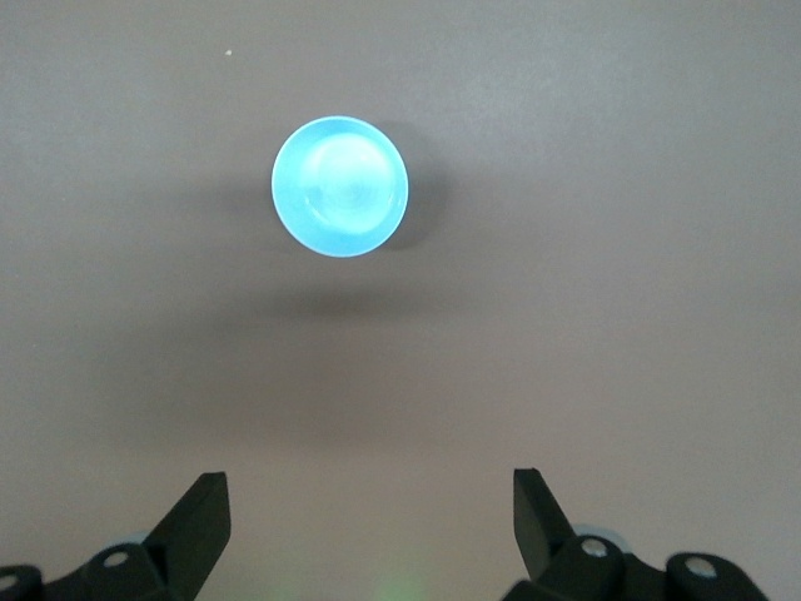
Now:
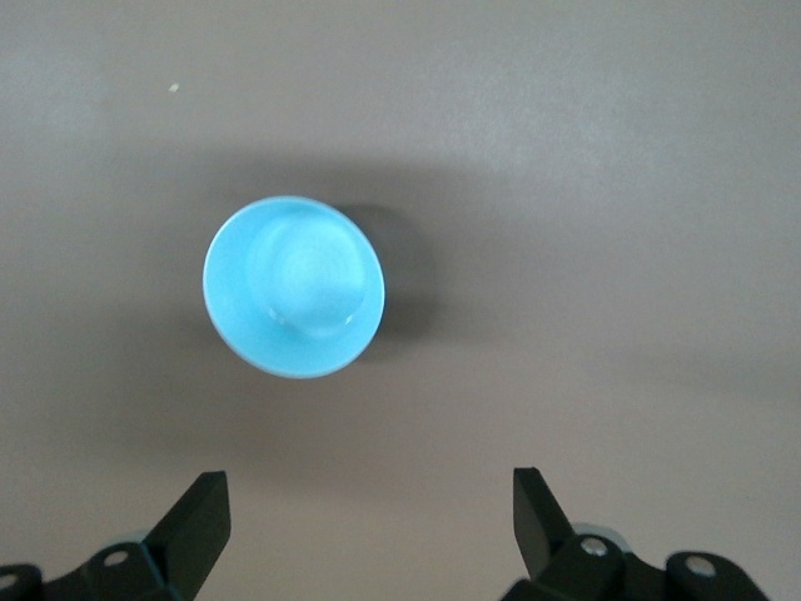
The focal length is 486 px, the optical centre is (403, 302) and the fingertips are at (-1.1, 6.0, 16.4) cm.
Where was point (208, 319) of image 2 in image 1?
[274, 220]
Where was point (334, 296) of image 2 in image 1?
[367, 195]
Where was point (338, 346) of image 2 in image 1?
[374, 230]
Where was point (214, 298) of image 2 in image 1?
[280, 204]
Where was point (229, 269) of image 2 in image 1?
[289, 187]
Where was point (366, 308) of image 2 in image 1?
[393, 200]
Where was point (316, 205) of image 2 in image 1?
[353, 120]
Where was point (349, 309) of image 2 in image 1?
[380, 203]
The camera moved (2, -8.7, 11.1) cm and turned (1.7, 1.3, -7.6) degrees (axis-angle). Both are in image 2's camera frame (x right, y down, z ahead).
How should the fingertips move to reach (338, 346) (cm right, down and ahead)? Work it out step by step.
In image 1: (374, 230)
Lens distortion: small
With the camera's turn undone = (374, 230) rotated by (-1.7, -1.3, 7.6) degrees = (372, 241)
Disparity in y = 241 − 346 = -105 px
Pixels from centre = 241 − 302 = -61 px
Depth = (focal length × move down − pixels from centre × move ahead) / disparity = (486 × (-8.7) − (-61) × 11.1) / (-105) = (-4228.2 − (-677.1)) / (-105) = -3551.1 / (-105) = 33.8 cm
Right of the camera = (x − centre x) × depth / focal length = (338 − 403) × 33.8 / 486 = -4.5 cm
Down from the camera = (y − centre y) × depth / focal length = (346 − 302) × 33.8 / 486 = 3.1 cm
Offset = (right, down, depth) − fingertips = (-4.5, 3.1, 33.8) − (-1.1, 6.0, 16.4) = (-3.4, -2.9, 17.4) cm
Between the fingers? no
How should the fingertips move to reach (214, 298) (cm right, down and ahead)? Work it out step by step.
In image 1: (280, 204)
Lens distortion: small
With the camera's turn undone = (280, 204) rotated by (-1.7, -1.3, 7.6) degrees = (282, 202)
Disparity in y = 202 − 298 = -96 px
Pixels from centre = 202 − 302 = -100 px
Depth = (focal length × move down − pixels from centre × move ahead) / disparity = (486 × (-8.7) − (-100) × 11.1) / (-96) = (-4228.2 − (-1110)) / (-96) = -3118.2 / (-96) = 32.5 cm
Right of the camera = (x − centre x) × depth / focal length = (214 − 403) × 32.5 / 486 = -12.6 cm
Down from the camera = (y − centre y) × depth / focal length = (298 − 302) × 32.5 / 486 = -0.3 cm
Offset = (right, down, depth) − fingertips = (-12.6, -0.3, 32.5) − (-1.1, 6.0, 16.4) = (-11.5, -6.3, 16.1) cm
Between the fingers? no
